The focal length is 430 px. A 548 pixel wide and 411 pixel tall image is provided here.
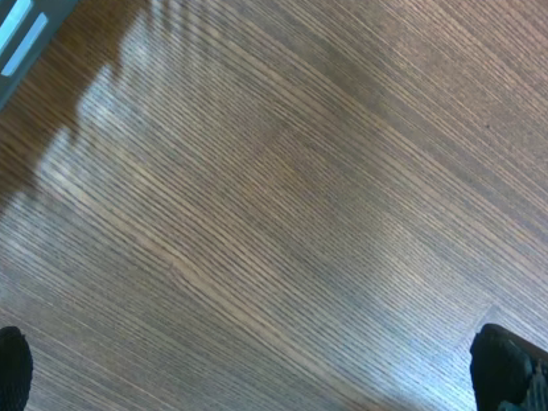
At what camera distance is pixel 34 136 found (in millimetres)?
202

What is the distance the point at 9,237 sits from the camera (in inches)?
8.05

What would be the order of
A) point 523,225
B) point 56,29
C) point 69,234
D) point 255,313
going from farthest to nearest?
point 523,225 > point 255,313 > point 69,234 > point 56,29

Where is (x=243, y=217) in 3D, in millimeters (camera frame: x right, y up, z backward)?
(-16, -6, -225)

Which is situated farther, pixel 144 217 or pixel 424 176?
pixel 424 176

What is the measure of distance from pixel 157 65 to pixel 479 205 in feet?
0.634

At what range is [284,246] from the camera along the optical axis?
231 millimetres

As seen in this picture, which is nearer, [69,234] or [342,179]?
[69,234]

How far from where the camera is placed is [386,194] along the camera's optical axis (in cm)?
23.9

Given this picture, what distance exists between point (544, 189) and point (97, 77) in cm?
25.7

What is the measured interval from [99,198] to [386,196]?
151 mm

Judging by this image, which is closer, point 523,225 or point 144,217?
point 144,217

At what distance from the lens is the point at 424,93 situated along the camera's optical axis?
0.237 m

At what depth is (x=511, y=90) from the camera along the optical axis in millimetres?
247

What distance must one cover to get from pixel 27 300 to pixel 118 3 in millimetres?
154

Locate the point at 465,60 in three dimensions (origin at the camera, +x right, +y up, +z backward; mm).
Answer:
(106, 80, -239)

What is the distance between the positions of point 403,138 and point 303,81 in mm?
64

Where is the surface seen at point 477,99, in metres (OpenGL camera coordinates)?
(0.114, 0.059, -0.243)

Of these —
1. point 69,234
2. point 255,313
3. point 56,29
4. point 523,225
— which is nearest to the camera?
point 56,29

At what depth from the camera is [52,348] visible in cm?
21.4

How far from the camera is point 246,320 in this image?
231 millimetres

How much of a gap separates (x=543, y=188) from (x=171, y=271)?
219 mm

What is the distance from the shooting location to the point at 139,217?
0.706 feet
